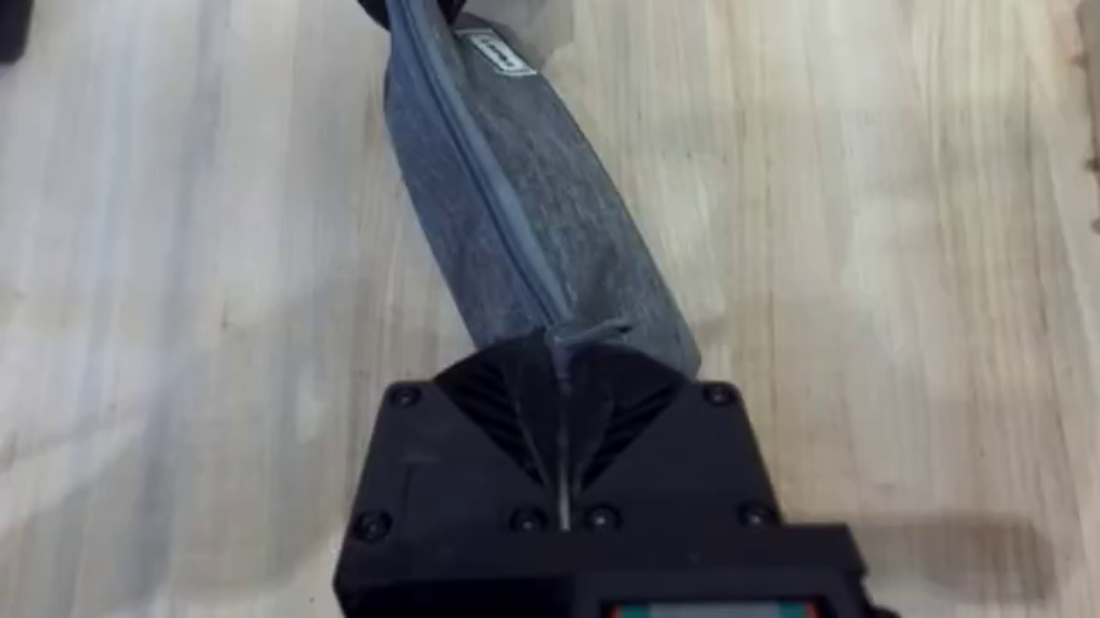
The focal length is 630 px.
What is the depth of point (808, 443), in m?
0.262
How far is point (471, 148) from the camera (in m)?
0.216
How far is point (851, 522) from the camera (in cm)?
25.4
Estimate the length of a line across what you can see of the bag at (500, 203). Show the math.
Real size ≈ 7.4 cm
Opposite edges: (430, 240), (595, 155)
Apparent size = sqrt((595 - 430)^2 + (240 - 155)^2) = 186 px
